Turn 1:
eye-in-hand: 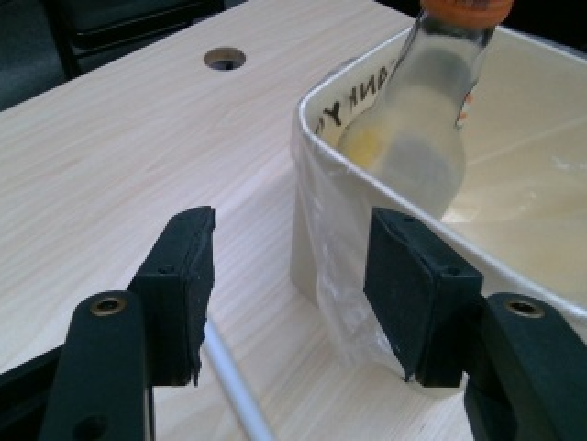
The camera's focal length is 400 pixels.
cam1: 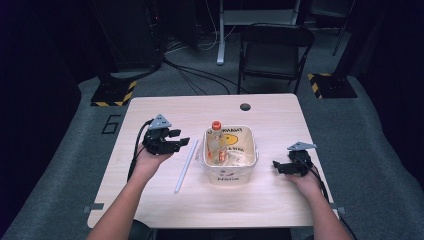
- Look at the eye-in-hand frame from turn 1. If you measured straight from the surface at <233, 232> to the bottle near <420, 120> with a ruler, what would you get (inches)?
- Around 7.3 inches, point to point.
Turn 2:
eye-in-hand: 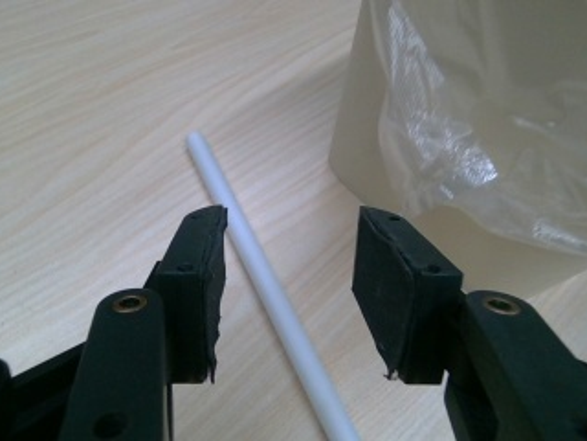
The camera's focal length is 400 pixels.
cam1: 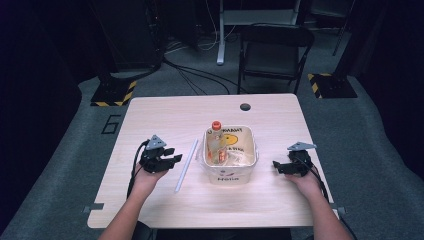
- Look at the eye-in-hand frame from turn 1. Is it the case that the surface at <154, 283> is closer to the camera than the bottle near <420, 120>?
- yes
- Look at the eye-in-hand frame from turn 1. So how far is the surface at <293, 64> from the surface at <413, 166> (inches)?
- About 12.9 inches apart.
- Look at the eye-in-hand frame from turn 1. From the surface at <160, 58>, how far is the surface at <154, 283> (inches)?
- About 17.8 inches.
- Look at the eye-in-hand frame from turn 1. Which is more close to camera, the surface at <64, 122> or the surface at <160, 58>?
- The surface at <64, 122>.
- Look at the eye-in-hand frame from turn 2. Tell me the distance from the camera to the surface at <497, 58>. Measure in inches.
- 5.0 inches.
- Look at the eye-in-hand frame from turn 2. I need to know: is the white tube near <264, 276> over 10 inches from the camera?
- no
